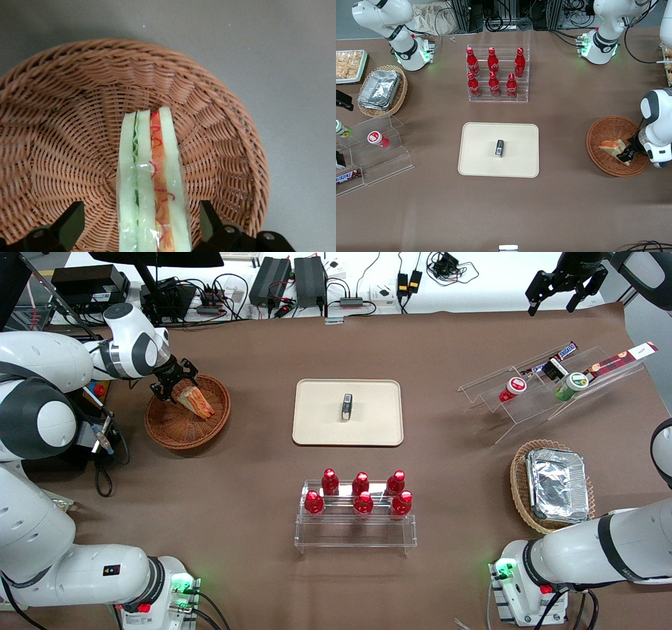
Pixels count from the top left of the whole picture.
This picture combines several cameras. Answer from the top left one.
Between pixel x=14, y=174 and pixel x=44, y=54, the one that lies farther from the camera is pixel x=14, y=174.
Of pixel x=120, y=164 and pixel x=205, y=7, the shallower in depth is pixel x=120, y=164.
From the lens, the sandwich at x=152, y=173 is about 6.1 inches away.
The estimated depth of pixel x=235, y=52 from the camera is 9.0 inches.
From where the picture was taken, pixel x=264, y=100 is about 9.4 inches away.
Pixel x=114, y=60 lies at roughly 6.9 inches from the camera.
